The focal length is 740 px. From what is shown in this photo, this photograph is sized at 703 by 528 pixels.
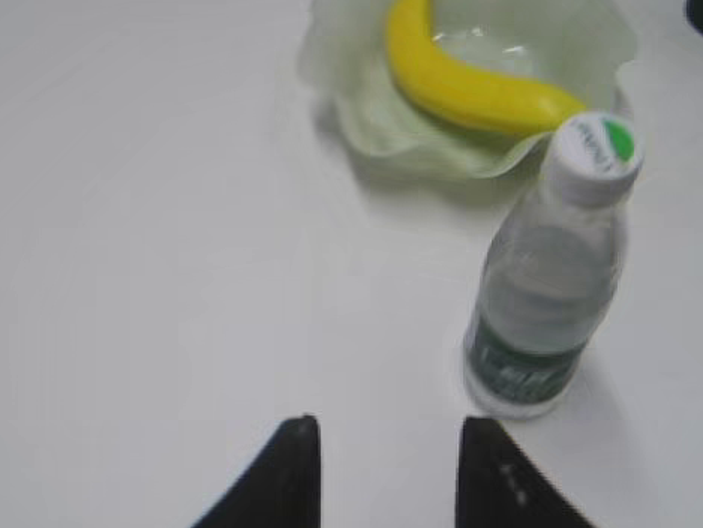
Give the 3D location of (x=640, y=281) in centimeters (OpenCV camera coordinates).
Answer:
(16.5, 1.0, 41.7)

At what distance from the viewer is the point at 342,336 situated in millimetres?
407

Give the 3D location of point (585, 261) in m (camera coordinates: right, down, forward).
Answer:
(0.086, -0.001, 0.270)

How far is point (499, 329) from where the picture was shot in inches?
12.16

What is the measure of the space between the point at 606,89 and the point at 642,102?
2.59 inches

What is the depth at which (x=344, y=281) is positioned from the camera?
0.429m

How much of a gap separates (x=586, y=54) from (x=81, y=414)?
1.238 feet

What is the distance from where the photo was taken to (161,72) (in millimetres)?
544

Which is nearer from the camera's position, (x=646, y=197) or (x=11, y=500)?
(x=11, y=500)

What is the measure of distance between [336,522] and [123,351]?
15.2 centimetres

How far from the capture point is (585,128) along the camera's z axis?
253mm

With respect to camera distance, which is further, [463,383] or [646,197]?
[646,197]

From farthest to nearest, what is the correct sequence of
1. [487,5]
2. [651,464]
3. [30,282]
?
[487,5] → [30,282] → [651,464]

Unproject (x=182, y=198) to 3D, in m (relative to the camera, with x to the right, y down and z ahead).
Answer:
(-0.108, -0.041, 0.473)

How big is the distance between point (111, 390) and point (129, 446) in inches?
1.37

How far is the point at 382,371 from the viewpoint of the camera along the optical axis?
0.394 m

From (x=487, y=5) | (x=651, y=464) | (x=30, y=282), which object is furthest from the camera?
(x=487, y=5)

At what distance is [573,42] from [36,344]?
385 millimetres

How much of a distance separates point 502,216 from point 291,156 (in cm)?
14.4

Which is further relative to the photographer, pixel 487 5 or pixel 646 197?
pixel 487 5

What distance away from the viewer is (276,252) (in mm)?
444

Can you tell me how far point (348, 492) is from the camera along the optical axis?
35.7cm

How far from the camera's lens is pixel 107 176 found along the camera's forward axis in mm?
487
